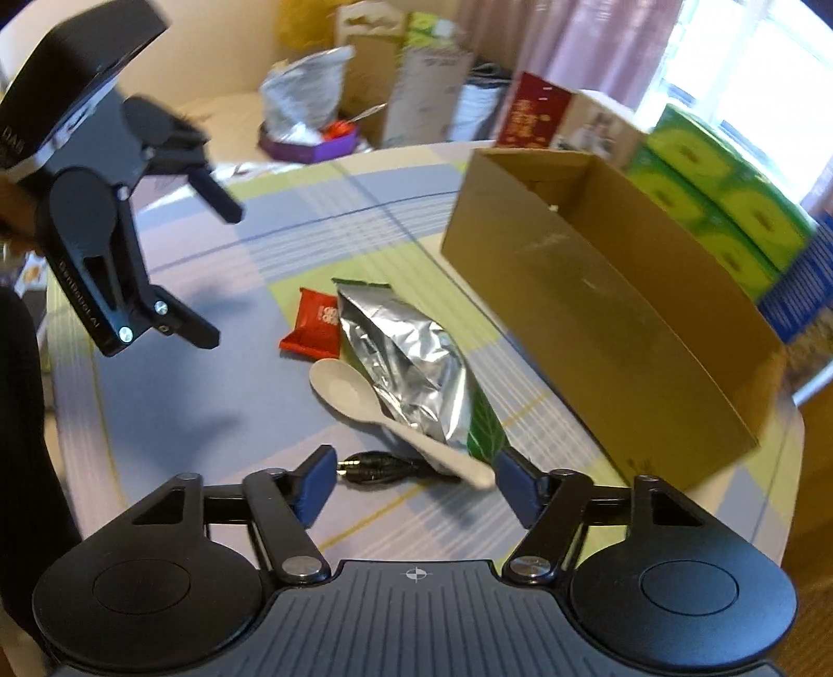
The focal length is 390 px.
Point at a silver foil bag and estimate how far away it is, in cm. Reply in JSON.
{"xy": [415, 365], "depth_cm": 25.6}
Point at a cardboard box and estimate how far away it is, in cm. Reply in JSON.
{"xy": [638, 327], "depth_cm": 25.4}
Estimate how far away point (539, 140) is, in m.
0.55
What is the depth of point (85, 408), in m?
0.21
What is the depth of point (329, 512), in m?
0.23
